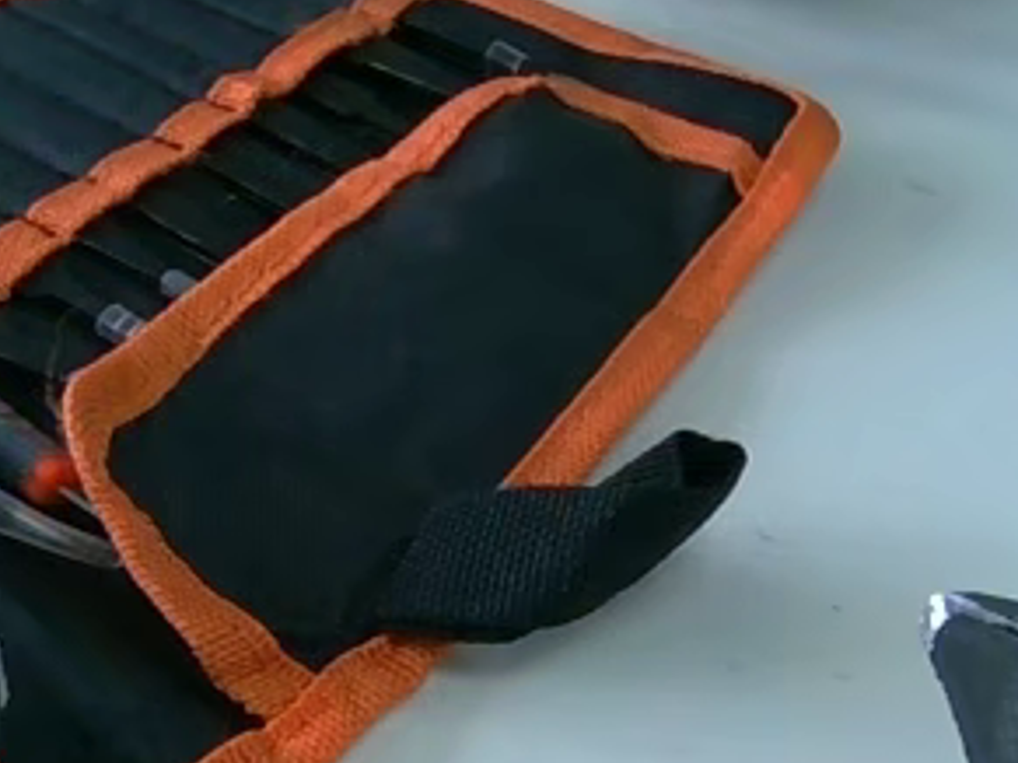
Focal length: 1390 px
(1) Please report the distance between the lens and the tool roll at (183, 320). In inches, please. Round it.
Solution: 9 inches.
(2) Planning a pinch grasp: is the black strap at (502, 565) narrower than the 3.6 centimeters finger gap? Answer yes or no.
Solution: Yes.
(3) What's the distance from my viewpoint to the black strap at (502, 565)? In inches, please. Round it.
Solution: 8 inches.
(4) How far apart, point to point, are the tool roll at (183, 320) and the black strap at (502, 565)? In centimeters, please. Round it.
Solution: 7 centimeters.
